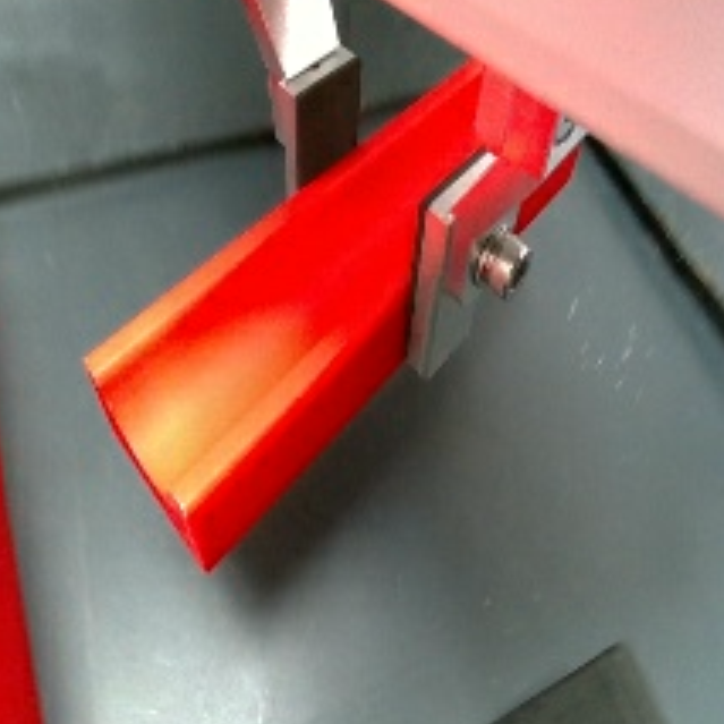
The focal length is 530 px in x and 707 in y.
Query: Where along the depth axis is pixel (253,640), counting from the camera in mm?
Result: 154 mm
Query: In three-dimensional space, how far apart are pixel (545,389) and pixel (375,480) in mm?
Result: 73 mm
Query: What's the camera's distance to pixel (545,389) in mm?
Result: 205 mm
